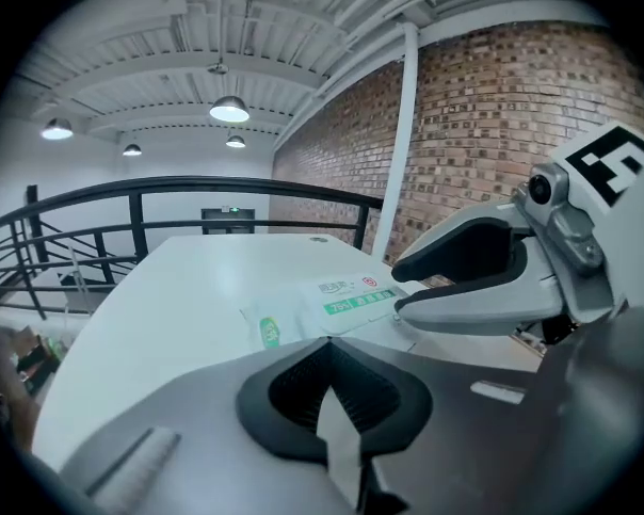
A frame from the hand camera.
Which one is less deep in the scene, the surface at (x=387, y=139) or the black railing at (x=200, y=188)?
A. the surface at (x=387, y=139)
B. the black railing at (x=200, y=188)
B
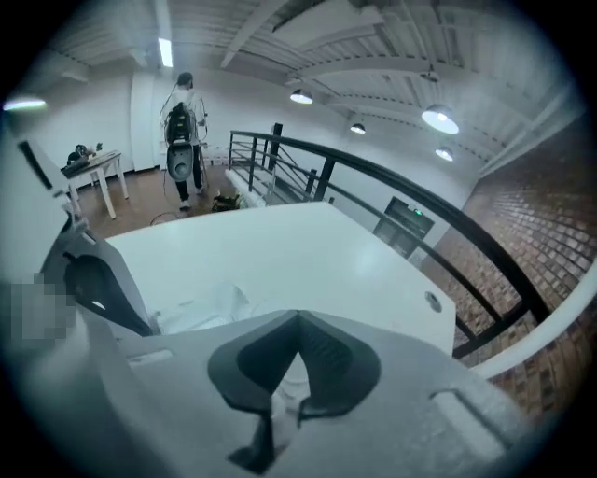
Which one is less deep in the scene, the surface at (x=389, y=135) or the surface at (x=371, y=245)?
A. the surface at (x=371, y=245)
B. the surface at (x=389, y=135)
A
